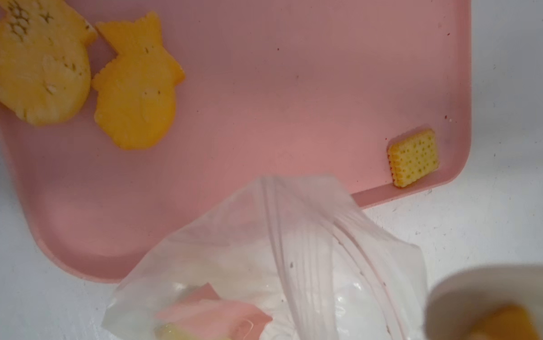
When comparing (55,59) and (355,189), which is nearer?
(55,59)

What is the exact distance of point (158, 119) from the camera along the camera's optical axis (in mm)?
164

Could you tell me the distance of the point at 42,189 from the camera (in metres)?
0.161

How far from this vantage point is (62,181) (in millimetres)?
164

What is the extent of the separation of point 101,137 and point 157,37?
56 mm

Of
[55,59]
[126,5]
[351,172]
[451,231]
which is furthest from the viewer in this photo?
[451,231]

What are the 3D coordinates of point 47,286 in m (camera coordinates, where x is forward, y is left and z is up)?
(0.164, 0.115, -0.058)

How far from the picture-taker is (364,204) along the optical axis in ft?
0.735

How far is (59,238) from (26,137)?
4.7 centimetres

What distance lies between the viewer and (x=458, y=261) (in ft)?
0.941

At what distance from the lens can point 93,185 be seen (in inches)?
6.65

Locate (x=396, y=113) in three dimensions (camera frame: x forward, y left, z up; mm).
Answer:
(243, -102, 41)

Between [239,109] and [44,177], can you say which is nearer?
[44,177]

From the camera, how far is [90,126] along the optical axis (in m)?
0.168

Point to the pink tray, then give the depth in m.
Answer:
(266, 61), 0.201 m

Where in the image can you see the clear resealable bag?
(266, 287)

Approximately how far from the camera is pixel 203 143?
18.8 cm

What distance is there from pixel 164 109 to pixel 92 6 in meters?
0.055

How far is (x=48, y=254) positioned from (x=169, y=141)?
0.078 m
